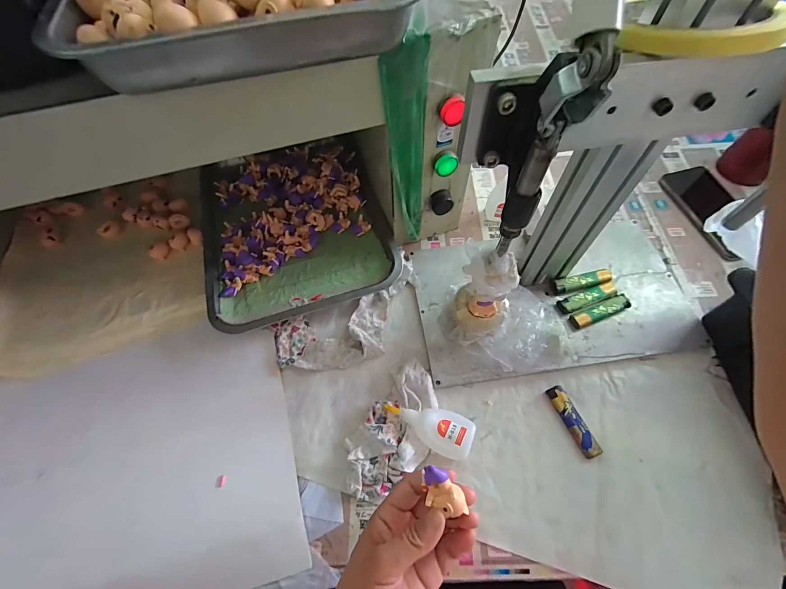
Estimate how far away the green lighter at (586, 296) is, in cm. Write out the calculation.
Edges: (556, 308), (615, 288)
True span ≈ 8.3 cm
Span in the image = √((615 - 556)² + (308 - 288)²) = 62 px
Focal length ≈ 340 px
Depth = focal length × true span / span in the image = 340 × 8.3 / 62 = 45.5 cm
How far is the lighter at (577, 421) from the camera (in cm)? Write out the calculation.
Edges: (551, 387), (595, 457)
True span ≈ 9.5 cm
Span in the image = √((595 - 551)² + (457 - 387)²) = 83 px
Depth = focal length × true span / span in the image = 340 × 9.5 / 83 = 38.9 cm
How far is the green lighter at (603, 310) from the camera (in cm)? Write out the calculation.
Edges: (570, 324), (629, 300)
True span ≈ 8.3 cm
Span in the image = √((629 - 570)² + (324 - 300)²) = 64 px
Depth = focal length × true span / span in the image = 340 × 8.3 / 64 = 44.1 cm
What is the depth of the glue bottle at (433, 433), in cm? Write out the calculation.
Edges: (384, 408), (474, 438)
True span ≈ 10.8 cm
Span in the image = √((474 - 384)² + (438 - 408)²) = 95 px
Depth = focal length × true span / span in the image = 340 × 10.8 / 95 = 38.7 cm
